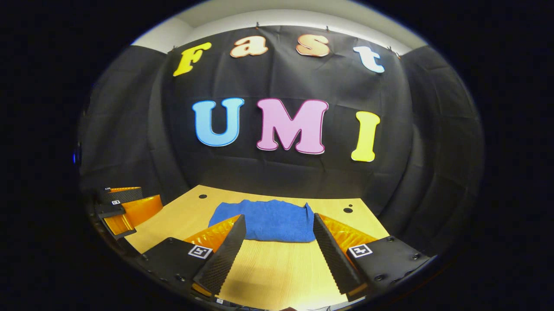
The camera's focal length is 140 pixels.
| the point at column 252, row 190 distance from lens | 82.8 cm. |
| the point at column 290, row 196 depth (from camera) | 81.0 cm. |
| distance camera to the point at column 289, row 108 | 66.6 cm. |
| 3D distance between the point at column 193, row 220 and the point at column 180, row 215 | 8.7 cm. |
| distance between the point at column 289, row 108 and the point at column 240, row 82 | 33.5 cm. |
| distance from camera to the point at column 193, row 220 | 48.3 cm. |
